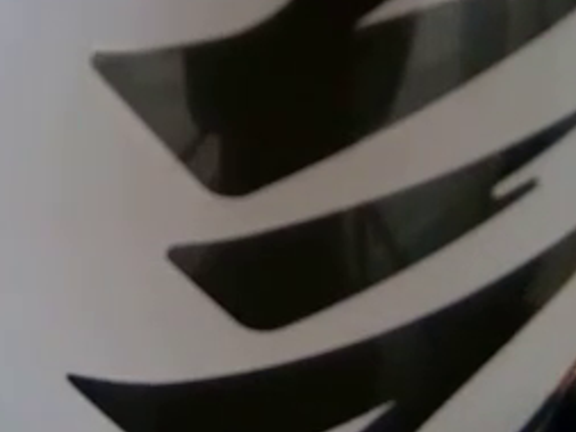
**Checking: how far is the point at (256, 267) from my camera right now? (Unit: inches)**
2.1 inches

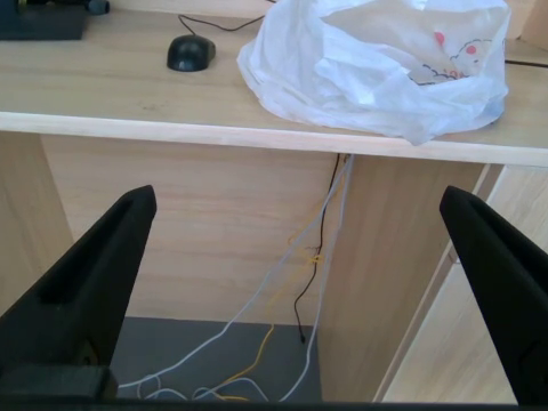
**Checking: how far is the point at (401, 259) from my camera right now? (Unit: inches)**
22.3 inches

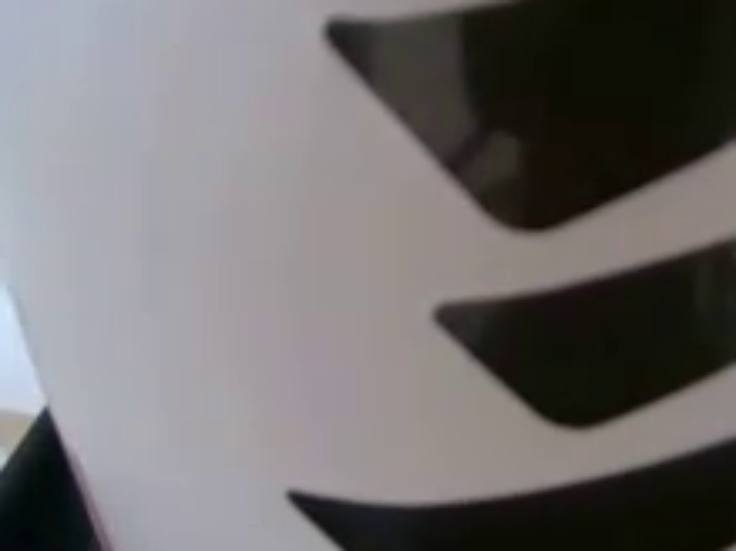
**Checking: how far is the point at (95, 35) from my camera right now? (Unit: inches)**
2.1 inches

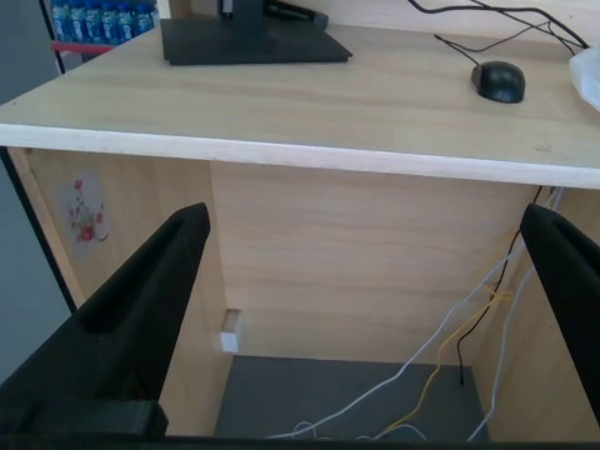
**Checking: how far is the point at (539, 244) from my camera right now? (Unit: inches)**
4.7 inches

